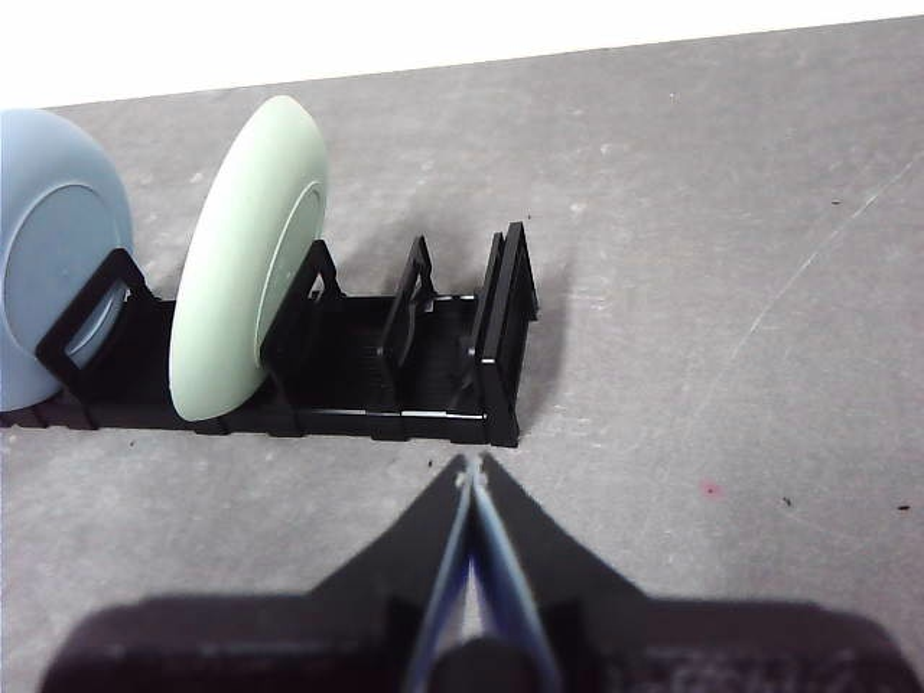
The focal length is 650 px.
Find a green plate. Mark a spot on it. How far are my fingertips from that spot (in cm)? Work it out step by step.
Where the fingertips would meet: pixel (472, 470), depth ~ 13.4 cm
Green plate: pixel (244, 254), depth ~ 31.0 cm
Ahead = object depth - fingertip depth = 31.0 - 13.4 = 17.6 cm
Right of the fingertips ~ -10.9 cm
Down from the fingertips ~ -6.9 cm
Total distance = sqrt(ahead**2 + right**2 + down**2) = sqrt(17.6**2 + (-10.9)**2 + (-6.9)**2) = 21.8 cm
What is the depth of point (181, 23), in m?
0.780
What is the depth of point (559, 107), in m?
0.637
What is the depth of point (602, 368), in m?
0.413
